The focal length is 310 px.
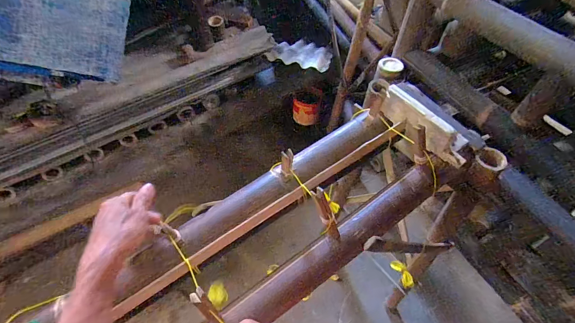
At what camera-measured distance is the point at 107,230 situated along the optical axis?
1.107 feet

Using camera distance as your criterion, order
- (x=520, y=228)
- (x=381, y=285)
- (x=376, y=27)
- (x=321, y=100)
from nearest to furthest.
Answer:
(x=520, y=228), (x=381, y=285), (x=376, y=27), (x=321, y=100)

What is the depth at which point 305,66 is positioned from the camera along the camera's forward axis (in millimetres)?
1232

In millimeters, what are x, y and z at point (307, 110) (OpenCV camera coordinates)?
(101, -259, 1583)

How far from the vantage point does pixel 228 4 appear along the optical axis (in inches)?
51.45

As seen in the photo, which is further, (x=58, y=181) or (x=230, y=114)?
(x=230, y=114)

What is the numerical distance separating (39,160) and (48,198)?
17.2cm

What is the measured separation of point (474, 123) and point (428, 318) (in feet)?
2.385

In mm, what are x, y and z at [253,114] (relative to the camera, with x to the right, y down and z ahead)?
(-171, -240, 1581)

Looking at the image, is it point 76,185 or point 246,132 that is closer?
point 76,185

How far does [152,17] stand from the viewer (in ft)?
3.990

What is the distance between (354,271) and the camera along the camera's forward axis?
1189 millimetres

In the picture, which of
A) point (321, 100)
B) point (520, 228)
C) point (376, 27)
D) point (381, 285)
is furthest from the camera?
point (321, 100)

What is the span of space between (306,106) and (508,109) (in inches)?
36.67

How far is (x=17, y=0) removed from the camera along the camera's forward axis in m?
0.806

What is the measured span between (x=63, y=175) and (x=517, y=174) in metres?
1.526

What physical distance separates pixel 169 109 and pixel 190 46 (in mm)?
287

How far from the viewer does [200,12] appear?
129.1cm

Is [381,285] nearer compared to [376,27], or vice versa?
[381,285]

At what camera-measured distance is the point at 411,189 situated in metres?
0.466

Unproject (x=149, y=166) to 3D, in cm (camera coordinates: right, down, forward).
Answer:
(-61.4, 2.4, 139.4)

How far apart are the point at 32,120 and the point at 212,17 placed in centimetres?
76.1

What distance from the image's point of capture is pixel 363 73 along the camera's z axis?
1400 millimetres
